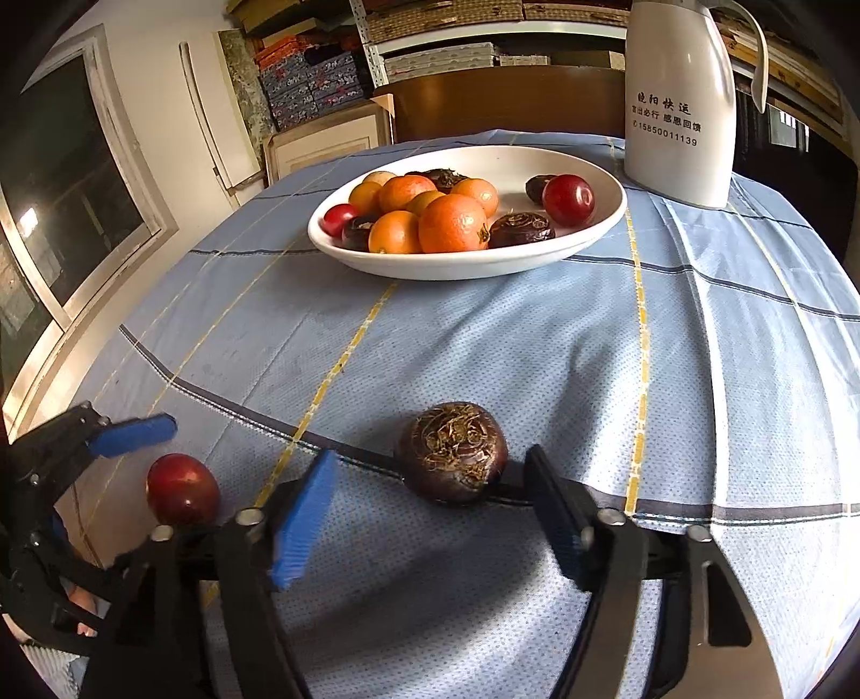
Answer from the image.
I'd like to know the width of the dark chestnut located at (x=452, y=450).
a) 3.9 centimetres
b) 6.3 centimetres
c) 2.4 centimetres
a)

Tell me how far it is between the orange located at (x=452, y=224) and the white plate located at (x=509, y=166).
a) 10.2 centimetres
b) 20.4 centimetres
b)

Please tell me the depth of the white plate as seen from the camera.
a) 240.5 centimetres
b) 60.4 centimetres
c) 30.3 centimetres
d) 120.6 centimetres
c)

